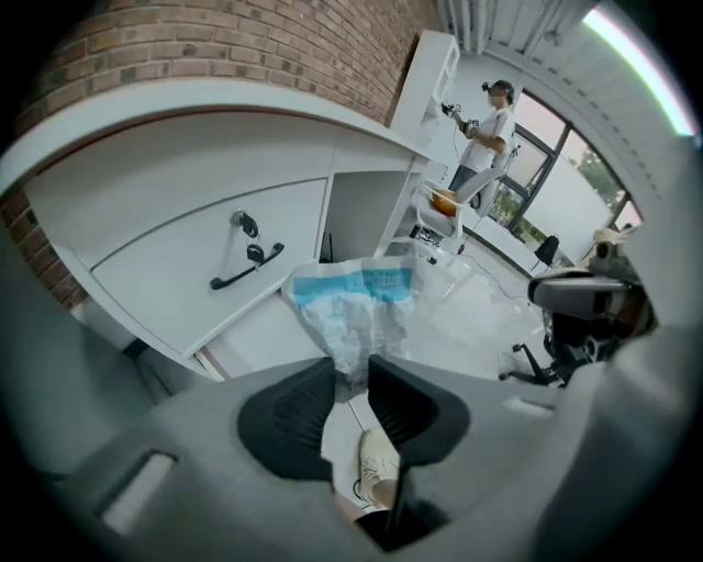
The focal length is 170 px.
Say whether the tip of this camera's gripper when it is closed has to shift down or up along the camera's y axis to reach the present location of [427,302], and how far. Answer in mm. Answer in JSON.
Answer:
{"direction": "down", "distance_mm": 102}

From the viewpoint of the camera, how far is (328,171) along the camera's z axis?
0.232m

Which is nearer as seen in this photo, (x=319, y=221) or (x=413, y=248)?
(x=319, y=221)

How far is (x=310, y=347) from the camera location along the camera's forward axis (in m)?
0.406

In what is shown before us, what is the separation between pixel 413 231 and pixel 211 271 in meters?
1.350

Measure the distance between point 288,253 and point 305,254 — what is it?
0.056 meters

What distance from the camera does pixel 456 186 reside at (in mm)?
1223

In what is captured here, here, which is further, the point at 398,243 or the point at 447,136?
the point at 447,136

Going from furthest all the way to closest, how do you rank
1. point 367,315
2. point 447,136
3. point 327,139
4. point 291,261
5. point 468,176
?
1. point 447,136
2. point 468,176
3. point 291,261
4. point 327,139
5. point 367,315

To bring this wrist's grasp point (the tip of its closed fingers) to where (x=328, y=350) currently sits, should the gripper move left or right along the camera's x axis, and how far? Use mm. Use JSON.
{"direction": "left", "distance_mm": 24}

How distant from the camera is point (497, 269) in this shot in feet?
6.147

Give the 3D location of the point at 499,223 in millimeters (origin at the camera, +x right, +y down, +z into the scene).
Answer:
(2640, -1013, 2354)

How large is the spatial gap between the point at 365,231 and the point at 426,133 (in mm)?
1694

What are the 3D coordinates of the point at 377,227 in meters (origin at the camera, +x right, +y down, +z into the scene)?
(0.119, -0.255, 0.795)

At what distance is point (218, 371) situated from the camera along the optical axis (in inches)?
10.86

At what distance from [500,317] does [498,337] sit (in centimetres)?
28.0

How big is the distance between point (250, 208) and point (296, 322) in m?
0.339

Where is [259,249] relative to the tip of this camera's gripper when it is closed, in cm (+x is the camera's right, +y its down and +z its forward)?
(-11.4, -8.7, 6.4)

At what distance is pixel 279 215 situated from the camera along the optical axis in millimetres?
205

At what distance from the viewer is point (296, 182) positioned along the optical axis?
19.4cm

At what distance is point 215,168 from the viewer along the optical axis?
0.102 m

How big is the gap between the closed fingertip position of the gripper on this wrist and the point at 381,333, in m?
0.020

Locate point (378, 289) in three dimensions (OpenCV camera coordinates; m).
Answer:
(0.017, 0.007, 0.114)

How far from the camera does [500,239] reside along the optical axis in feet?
7.534

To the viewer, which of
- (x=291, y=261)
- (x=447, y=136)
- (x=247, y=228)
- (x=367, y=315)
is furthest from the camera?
(x=447, y=136)

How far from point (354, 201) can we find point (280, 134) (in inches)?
27.26
